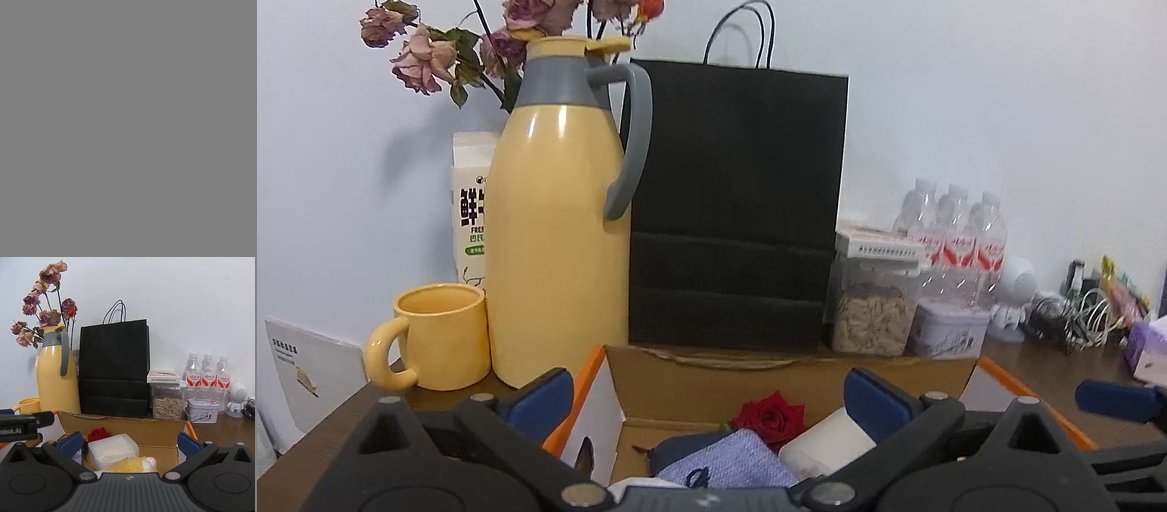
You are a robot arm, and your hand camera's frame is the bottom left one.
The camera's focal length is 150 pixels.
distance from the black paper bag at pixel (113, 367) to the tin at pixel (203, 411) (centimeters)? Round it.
33 cm
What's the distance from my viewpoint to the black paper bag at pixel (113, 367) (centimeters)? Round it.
49 cm
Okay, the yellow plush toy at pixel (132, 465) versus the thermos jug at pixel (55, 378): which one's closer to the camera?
the yellow plush toy
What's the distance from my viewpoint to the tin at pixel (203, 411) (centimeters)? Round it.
41 cm
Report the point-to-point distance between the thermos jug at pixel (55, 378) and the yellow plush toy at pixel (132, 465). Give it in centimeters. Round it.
34 cm
